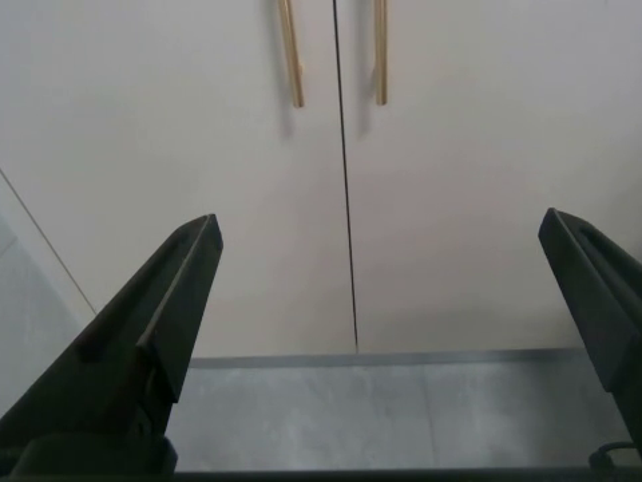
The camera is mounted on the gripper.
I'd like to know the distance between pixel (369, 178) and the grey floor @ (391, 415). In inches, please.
Straight line: 17.1 in.
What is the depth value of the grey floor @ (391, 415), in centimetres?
Looks like 70.4 cm.
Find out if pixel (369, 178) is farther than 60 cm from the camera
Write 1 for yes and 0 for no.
0
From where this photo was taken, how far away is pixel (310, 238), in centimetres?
That's 51.4 cm.
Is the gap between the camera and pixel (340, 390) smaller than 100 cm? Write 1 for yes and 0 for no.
1
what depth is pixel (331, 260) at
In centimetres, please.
53.7 cm, roughly.
